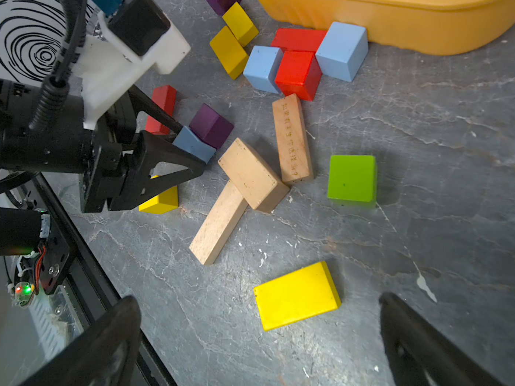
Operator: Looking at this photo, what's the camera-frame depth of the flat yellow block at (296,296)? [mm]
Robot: That's 182 mm.
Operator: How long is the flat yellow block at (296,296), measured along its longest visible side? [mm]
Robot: It comes to about 62 mm.
